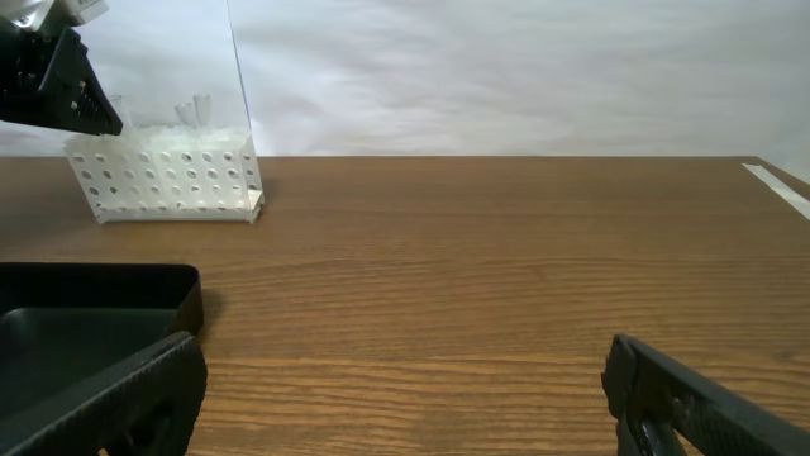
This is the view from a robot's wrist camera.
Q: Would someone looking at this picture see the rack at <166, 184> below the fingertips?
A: no
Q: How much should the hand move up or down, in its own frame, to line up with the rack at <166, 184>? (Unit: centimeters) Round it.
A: 9 centimeters down
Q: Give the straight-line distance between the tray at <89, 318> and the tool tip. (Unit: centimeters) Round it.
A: about 36 centimeters
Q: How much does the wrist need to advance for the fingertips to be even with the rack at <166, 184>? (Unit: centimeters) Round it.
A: about 34 centimeters
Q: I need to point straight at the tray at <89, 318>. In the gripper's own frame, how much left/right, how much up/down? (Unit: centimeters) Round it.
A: 26 centimeters to the left / 15 centimeters down
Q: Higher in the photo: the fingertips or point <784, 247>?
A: point <784, 247>
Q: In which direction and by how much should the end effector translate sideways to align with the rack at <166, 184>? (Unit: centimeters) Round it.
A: 27 centimeters to the left
